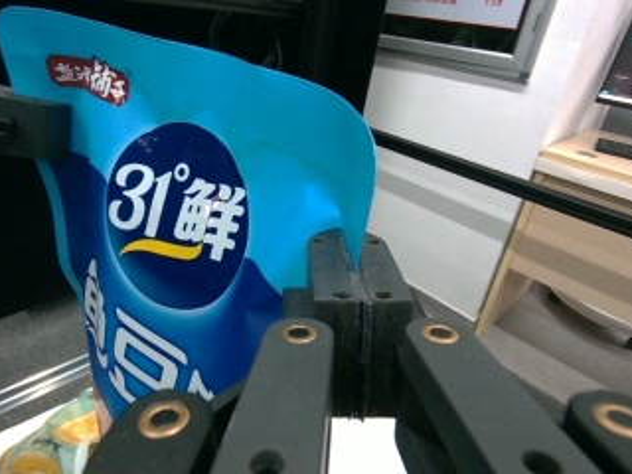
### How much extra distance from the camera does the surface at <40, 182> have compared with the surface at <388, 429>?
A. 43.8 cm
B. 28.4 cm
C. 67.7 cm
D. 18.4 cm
C.

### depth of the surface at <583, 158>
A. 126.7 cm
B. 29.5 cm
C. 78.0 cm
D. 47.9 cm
A.

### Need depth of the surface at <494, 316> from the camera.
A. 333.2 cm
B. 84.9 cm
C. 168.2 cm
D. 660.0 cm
C.

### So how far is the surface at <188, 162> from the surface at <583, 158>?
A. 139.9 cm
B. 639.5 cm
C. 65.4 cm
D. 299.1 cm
A.

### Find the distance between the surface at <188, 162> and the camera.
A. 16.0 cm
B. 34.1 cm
A.

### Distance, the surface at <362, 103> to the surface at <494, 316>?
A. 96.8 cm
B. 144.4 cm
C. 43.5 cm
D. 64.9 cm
A.

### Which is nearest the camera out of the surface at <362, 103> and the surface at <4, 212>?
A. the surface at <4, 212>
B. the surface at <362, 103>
A.

